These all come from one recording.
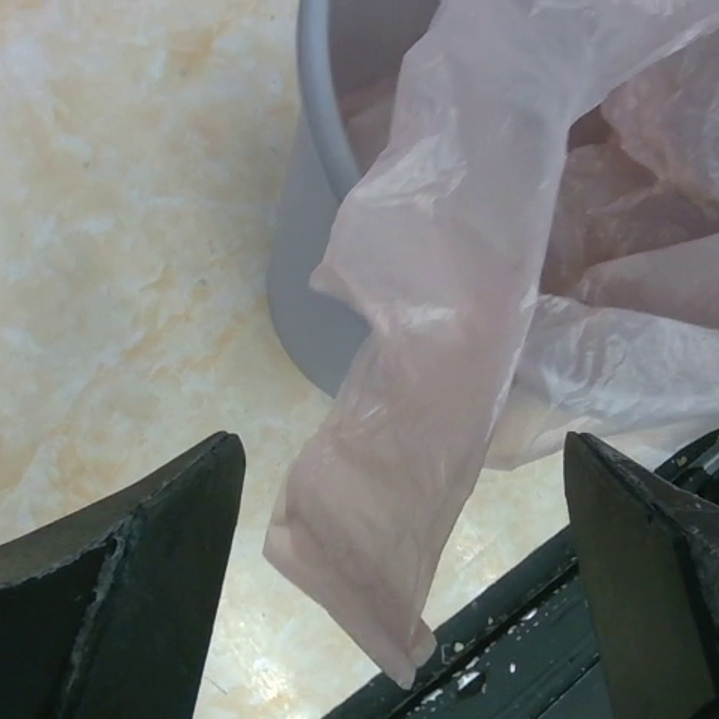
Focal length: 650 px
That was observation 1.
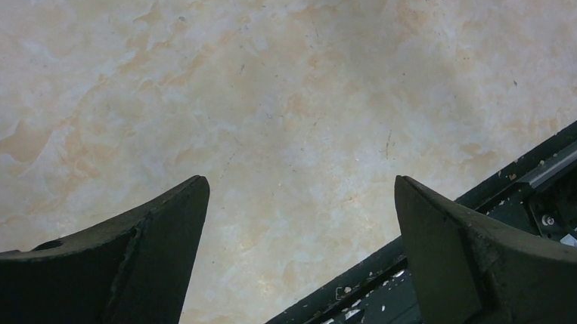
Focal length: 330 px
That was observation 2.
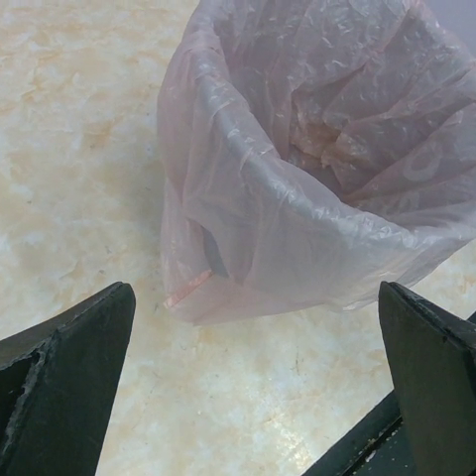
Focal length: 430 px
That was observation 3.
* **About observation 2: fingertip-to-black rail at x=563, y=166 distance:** 43.0 centimetres.
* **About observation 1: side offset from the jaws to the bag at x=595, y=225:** Right by 9.8 centimetres.
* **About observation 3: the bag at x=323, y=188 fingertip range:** 12.3 centimetres.
